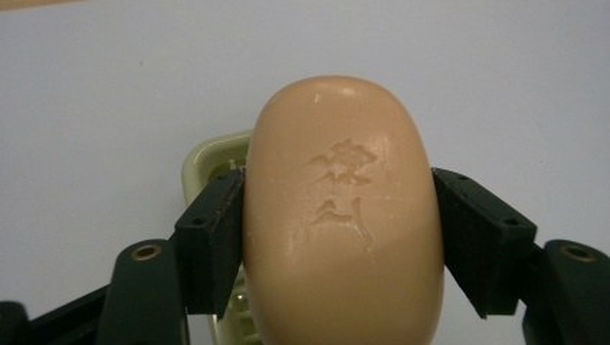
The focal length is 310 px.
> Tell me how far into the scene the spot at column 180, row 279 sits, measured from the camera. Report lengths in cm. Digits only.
6.0
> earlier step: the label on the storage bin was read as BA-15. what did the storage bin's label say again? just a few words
it said BA-15
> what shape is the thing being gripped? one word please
oval
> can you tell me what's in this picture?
a dark two-fingered gripper is holding a peach-coloured bar of soap above a pale green slotted dish on a white surface.
